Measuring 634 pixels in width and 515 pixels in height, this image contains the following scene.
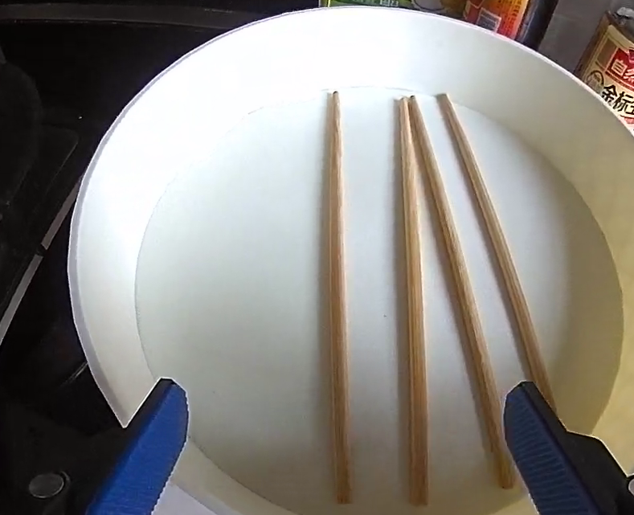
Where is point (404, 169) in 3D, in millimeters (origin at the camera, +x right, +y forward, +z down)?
(49, 270, -50)

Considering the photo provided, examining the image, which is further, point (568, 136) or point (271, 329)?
point (568, 136)

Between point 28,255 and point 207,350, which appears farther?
point 28,255

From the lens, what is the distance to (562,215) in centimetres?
26.5

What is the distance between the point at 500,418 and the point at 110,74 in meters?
0.367

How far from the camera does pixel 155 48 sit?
37.3 centimetres

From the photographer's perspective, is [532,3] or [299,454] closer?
[299,454]

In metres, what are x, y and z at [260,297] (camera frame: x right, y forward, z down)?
(-0.027, 0.232, 0.019)

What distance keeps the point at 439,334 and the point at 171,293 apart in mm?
129

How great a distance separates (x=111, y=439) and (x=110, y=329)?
10.7cm

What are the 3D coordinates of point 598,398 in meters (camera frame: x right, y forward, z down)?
(0.139, 0.210, 0.071)

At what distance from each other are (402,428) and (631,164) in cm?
19.0

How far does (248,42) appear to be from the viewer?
0.258 m

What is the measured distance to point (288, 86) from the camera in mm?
295

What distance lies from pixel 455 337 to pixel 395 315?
3.0 cm

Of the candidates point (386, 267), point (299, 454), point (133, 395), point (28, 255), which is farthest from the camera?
point (28, 255)

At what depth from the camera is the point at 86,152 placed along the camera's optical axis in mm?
306

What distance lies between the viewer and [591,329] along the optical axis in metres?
0.229

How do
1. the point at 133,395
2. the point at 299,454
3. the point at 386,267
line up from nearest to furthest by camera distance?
1. the point at 133,395
2. the point at 299,454
3. the point at 386,267

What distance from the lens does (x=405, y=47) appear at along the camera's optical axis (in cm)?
28.6

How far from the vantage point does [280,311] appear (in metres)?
0.229

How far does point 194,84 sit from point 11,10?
36.1 centimetres

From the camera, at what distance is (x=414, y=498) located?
0.604ft
